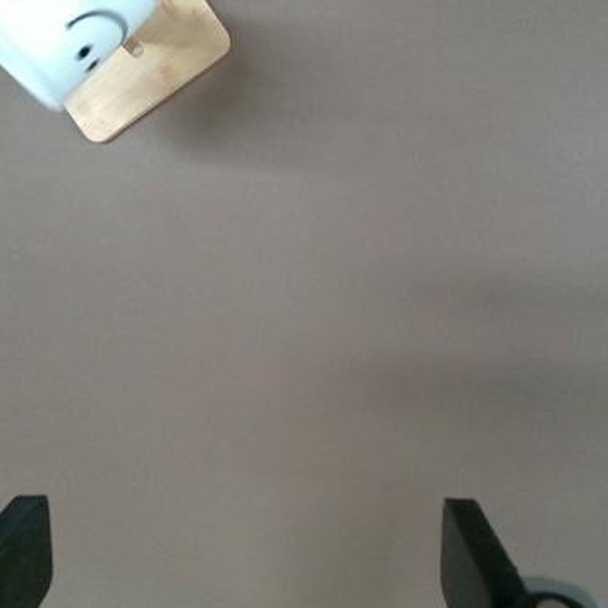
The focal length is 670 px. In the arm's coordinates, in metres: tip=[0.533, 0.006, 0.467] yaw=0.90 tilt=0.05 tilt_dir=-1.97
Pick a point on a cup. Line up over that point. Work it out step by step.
Cup: pixel (55, 26)
Spot straight below the gripper: (301, 297)
Offset right in the image ≈ -0.112 m
Offset up in the image ≈ 0.174 m
Image right, in the arm's axes = (cos(yaw), sin(yaw)) = (cos(0.90), sin(0.90)) = (0.622, 0.783)
Image up, in the arm's axes = (-sin(yaw), cos(yaw)) = (-0.783, 0.622)
Move = offset right * image right + offset up * image up = -0.112 * (0.622, 0.783) + 0.174 * (-0.783, 0.622) = (-0.206, 0.021) m
Goal = tip + move = (0.533, 0.006) + (-0.206, 0.021) = (0.327, 0.027) m
Length of the move = sqrt((-0.206)^2 + 0.021^2) = 0.207 m
Lined up before moving (within 0.02 m)? 0.207 >= 0.02, so no
